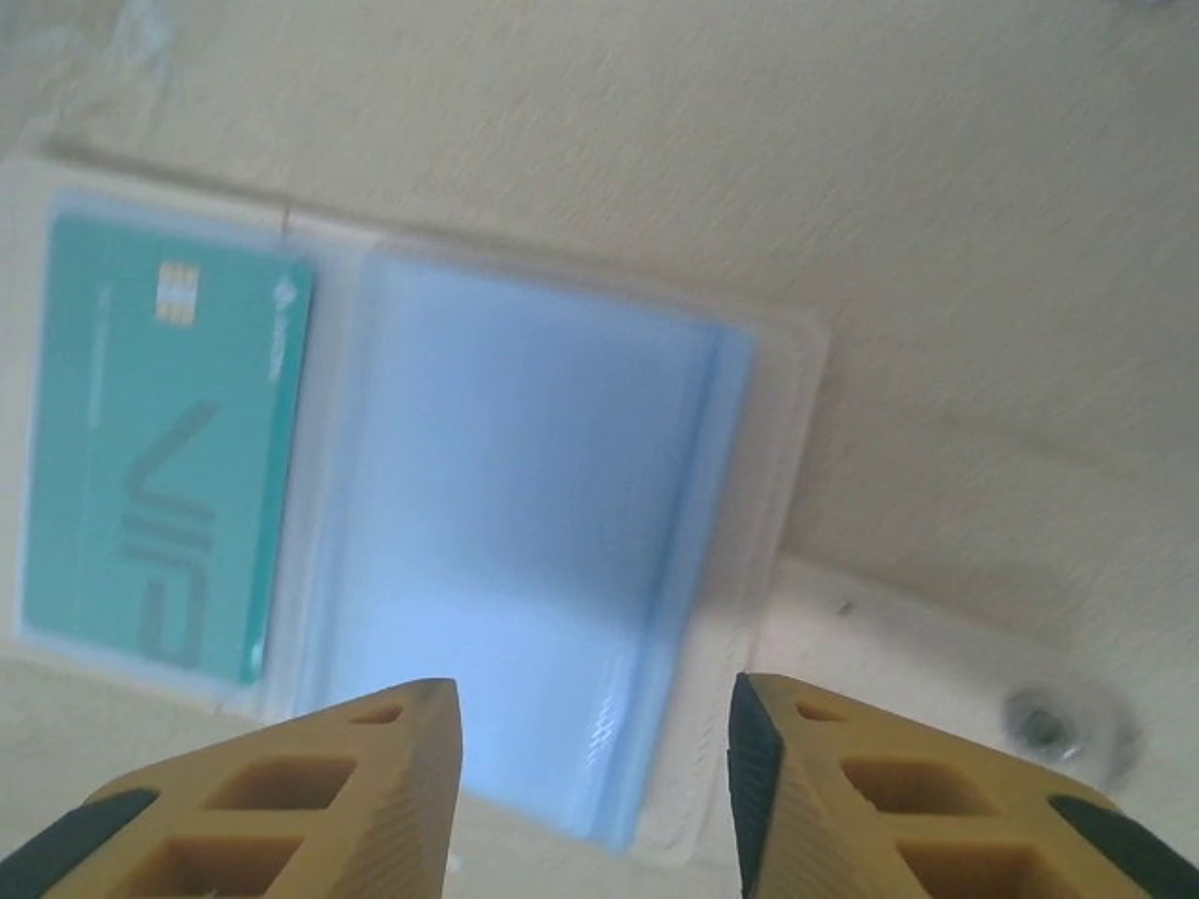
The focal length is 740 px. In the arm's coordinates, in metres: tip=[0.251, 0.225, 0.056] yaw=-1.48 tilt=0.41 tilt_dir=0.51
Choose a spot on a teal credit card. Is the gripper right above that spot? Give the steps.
Teal credit card: pixel (158, 469)
Going straight down, the gripper lands at: (643, 608)
Gap right in the image ≈ -0.098 m
Gap up in the image ≈ 0.024 m
Image right, in the arm's axes = (cos(yaw), sin(yaw)) = (cos(-1.48), sin(-1.48)) = (0.091, -0.996)
Image up, in the arm's axes = (-sin(yaw), cos(yaw)) = (0.996, 0.091)
Move = gap right * image right + gap up * image up = -0.098 * (0.091, -0.996) + 0.024 * (0.996, 0.091) = (0.015, 0.100) m
Goal = tip + move = (0.251, 0.225) + (0.015, 0.100) = (0.266, 0.325) m
Distance to move = sqrt(0.015^2 + 0.100^2) = 0.101 m
Lined up (within 0.02 m)? 0.101 >= 0.02, so no
